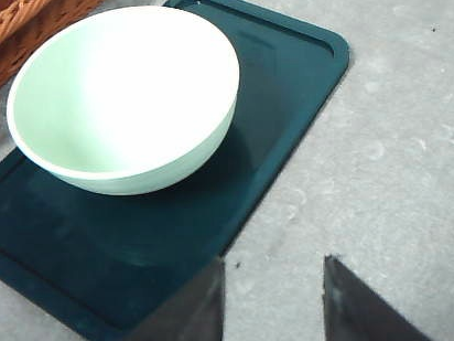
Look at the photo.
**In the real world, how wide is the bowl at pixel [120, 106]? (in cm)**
12.7

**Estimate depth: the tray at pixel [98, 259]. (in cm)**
29.3

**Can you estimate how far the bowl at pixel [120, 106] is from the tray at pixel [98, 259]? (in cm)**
10.4

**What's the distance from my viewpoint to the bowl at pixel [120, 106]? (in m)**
0.338

